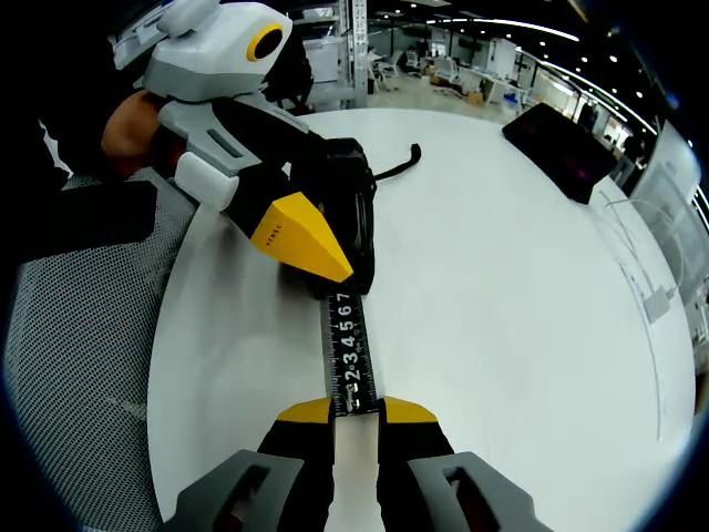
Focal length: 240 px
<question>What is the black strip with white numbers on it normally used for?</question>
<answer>Measuring lengths</answer>
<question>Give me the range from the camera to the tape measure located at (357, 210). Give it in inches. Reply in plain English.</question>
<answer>Maybe 5.0 inches.</answer>
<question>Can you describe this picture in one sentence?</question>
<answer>Above a white table in an office-like space, a gripper's jaws are at the end of a black tape measure's blade while another white, black and yellow gripper is at its case.</answer>
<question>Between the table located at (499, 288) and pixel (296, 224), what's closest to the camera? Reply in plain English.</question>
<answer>Pixel (296, 224).</answer>
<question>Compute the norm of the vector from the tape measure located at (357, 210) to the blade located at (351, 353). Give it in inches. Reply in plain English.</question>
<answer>About 3.1 inches, straight-line.</answer>
